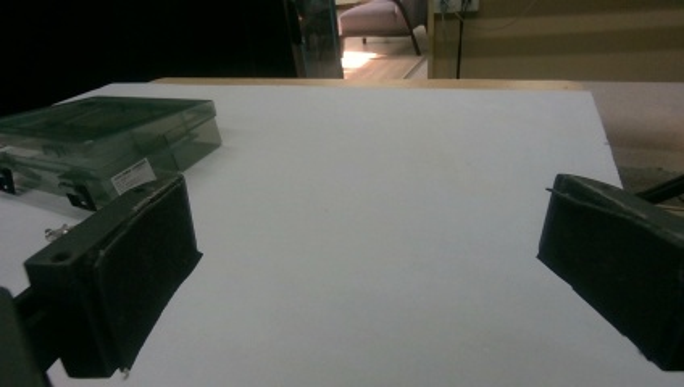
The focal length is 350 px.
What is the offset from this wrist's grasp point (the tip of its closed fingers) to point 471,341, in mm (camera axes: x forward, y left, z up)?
(41, -48, -58)

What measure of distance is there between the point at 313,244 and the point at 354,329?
0.07 meters

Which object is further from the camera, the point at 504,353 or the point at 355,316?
the point at 355,316

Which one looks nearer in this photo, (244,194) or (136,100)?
(244,194)

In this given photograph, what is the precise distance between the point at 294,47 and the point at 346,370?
171.3 centimetres

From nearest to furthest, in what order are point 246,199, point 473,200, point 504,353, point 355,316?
point 504,353
point 355,316
point 473,200
point 246,199

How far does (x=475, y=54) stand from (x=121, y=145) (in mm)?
1491

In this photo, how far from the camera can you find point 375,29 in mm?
3319

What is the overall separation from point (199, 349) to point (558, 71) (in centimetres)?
158.5

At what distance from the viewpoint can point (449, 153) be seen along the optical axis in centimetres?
29.5

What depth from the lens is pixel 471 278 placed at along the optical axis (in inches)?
7.16

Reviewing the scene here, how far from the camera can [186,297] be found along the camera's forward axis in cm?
19.9

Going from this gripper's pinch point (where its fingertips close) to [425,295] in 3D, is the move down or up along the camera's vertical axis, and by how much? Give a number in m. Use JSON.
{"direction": "down", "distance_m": 0.045}

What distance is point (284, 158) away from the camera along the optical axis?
1.086 ft

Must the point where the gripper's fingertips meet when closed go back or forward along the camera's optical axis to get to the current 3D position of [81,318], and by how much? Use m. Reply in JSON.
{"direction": "back", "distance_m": 0.056}

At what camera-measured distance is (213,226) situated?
0.831 ft

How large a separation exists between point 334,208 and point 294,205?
3.2 cm

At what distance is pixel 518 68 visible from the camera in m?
1.41

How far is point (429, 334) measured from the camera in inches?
6.25

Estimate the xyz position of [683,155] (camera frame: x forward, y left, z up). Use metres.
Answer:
(1.322, -1.295, 0.143)

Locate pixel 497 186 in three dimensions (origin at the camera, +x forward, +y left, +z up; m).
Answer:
(0.246, -0.110, 0.005)

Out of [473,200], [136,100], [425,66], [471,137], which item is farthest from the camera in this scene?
[425,66]

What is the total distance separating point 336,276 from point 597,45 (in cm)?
150.6

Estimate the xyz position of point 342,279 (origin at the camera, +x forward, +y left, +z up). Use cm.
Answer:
(19.4, -0.1, -4.8)

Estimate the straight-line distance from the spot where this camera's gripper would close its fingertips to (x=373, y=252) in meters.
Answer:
0.10

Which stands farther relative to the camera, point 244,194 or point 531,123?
point 531,123

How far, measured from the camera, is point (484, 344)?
151mm
